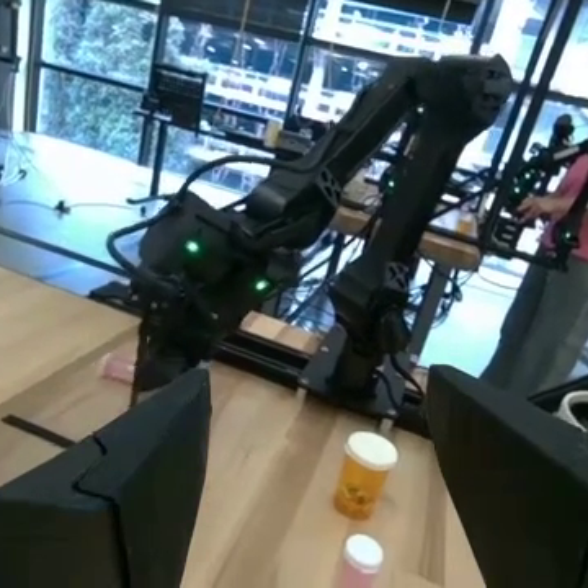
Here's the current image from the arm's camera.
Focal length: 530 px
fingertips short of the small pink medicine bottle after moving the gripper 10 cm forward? yes
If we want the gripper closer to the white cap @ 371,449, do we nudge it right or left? right
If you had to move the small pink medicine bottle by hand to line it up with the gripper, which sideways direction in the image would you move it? left
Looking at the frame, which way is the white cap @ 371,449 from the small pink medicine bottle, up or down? up
